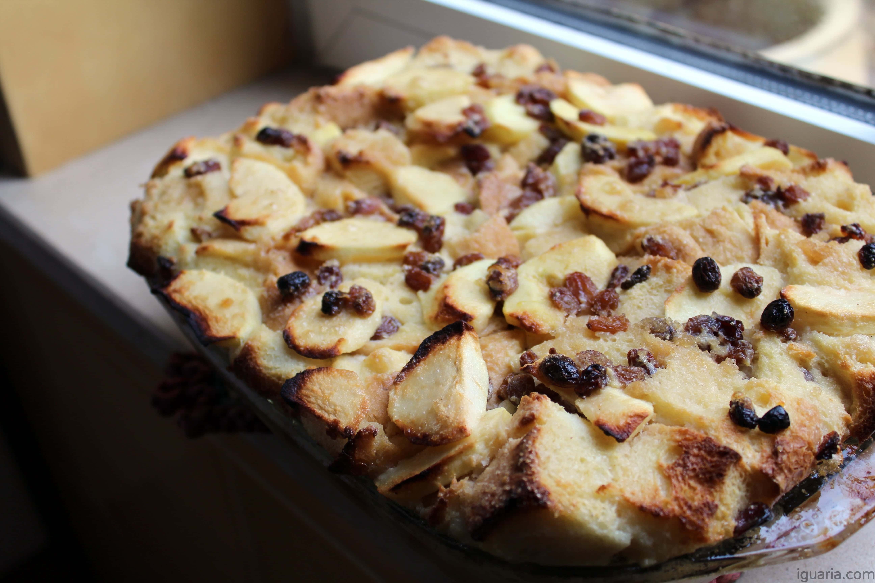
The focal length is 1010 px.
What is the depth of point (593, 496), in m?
0.262
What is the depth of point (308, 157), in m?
0.390
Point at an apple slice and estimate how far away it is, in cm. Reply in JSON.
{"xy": [441, 388], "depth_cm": 28.6}
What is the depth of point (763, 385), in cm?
28.3
